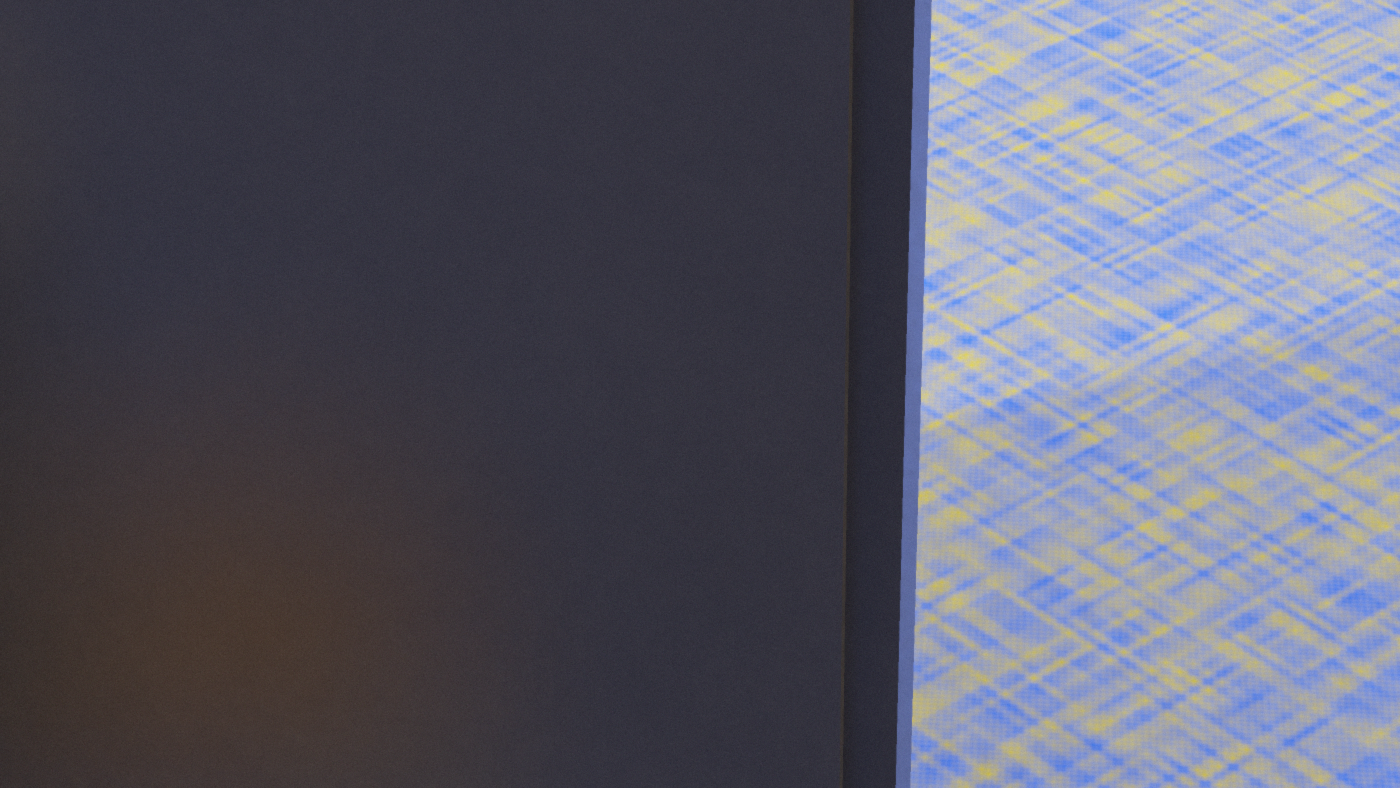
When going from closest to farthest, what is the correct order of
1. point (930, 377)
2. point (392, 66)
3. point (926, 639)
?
point (392, 66) → point (926, 639) → point (930, 377)

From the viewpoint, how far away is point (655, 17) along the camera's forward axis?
0.440 meters

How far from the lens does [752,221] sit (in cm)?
45.5

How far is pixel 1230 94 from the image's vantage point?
4.229 feet

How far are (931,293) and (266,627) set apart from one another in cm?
70.5

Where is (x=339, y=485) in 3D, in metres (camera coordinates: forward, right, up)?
(0.482, -0.047, -0.012)

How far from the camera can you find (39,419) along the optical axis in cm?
47.9

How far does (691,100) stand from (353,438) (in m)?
0.067

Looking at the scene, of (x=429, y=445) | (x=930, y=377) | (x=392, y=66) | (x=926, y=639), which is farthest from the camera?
(x=930, y=377)

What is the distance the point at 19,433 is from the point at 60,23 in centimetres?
6.1

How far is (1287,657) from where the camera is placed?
1.028 m

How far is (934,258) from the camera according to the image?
1.202m

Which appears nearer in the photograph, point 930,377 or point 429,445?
point 429,445

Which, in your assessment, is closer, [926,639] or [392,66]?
[392,66]

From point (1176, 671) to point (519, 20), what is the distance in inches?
24.16

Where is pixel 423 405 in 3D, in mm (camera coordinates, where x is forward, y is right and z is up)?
(474, -35, -1)

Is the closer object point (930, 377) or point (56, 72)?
point (56, 72)

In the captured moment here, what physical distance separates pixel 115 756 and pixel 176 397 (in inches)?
2.42

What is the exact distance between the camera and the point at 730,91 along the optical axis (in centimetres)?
44.5

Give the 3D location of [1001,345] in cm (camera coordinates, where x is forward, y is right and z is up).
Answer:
(115.9, 9.4, 1.5)

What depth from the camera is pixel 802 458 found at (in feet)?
1.555

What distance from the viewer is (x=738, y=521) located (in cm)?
48.0

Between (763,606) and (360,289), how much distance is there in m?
0.069
